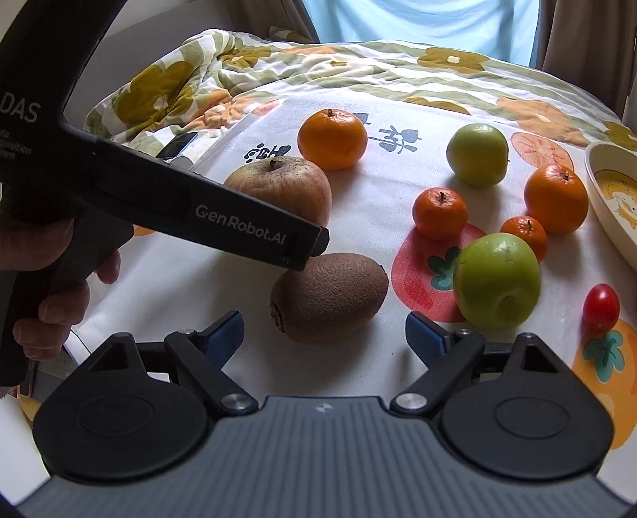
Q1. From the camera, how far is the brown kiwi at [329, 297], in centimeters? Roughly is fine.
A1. Seen from the camera, the brown kiwi at [329, 297] lies at a depth of 14 cm.

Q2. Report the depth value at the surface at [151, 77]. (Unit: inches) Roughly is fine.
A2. Along the camera's viewing axis, the surface at [151, 77] is 28 in out.

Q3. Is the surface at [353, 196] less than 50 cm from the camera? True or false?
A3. True

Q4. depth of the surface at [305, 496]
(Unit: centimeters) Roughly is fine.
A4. The distance from the camera to the surface at [305, 496] is 3 cm.

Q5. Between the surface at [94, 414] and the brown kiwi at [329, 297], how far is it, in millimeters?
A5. The Euclidean distance from the brown kiwi at [329, 297] to the surface at [94, 414] measures 116 mm.

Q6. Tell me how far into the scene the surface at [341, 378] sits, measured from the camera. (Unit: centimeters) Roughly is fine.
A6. The distance from the camera to the surface at [341, 378] is 15 cm.

